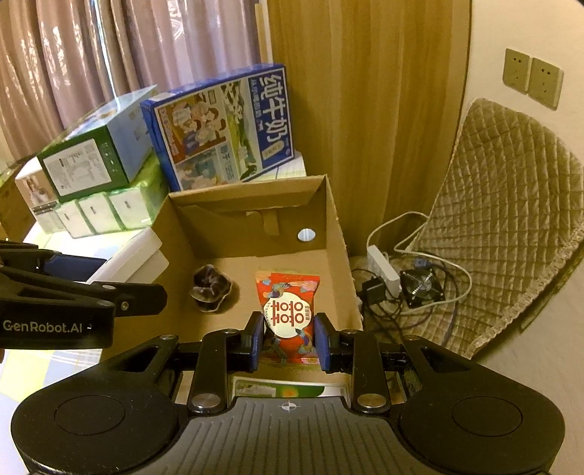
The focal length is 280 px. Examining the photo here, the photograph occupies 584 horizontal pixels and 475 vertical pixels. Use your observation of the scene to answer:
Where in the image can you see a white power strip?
(383, 265)

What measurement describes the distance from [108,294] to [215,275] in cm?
25.6

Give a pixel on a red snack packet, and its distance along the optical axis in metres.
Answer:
[287, 311], 0.143 metres

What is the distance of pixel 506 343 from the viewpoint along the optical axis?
21.21 inches

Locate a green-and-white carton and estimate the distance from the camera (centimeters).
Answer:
[278,388], 23.0 centimeters

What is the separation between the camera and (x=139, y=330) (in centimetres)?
24.7

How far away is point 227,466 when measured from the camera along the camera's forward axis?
0.118ft

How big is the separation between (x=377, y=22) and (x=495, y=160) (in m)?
0.400

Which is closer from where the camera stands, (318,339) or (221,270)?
(318,339)

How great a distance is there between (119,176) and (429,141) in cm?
76.6

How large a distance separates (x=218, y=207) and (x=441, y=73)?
0.647 meters

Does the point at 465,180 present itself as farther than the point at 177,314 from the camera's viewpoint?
Yes

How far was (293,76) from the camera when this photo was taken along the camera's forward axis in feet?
1.834

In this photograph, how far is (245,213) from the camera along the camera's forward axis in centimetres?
37.2

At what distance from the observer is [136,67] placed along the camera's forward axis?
1093 millimetres

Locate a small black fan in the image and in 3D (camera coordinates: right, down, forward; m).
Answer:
[420, 288], at (0.358, 0.137, 0.718)

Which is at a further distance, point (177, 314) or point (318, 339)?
point (177, 314)

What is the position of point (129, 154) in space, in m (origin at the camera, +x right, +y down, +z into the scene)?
(-0.301, -0.156, 0.446)

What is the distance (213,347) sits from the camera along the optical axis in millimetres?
81

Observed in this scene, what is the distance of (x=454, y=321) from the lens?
639 millimetres

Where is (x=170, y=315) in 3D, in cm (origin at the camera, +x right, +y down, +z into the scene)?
(-15.1, 9.6, 31.9)
